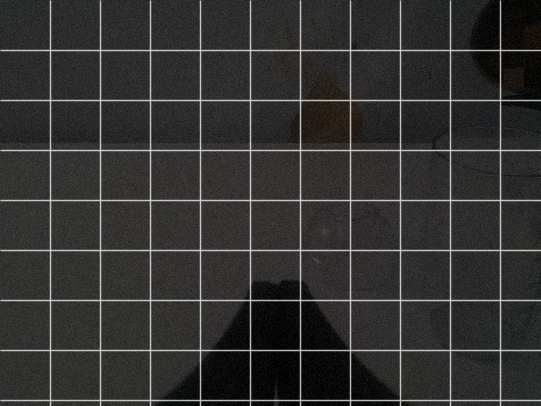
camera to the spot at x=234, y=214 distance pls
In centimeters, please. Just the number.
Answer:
45.4
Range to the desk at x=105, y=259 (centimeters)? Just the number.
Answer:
40.3
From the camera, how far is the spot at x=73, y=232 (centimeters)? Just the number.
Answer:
44.2
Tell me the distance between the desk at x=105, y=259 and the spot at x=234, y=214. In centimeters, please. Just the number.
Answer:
11.9
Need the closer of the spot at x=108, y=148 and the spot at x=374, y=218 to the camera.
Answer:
spot at x=374, y=218
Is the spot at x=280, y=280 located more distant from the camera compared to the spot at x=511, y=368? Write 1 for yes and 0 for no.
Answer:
1
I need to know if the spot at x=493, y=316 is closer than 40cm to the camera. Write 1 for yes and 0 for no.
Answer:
1
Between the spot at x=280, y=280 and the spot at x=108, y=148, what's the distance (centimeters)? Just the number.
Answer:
34.5
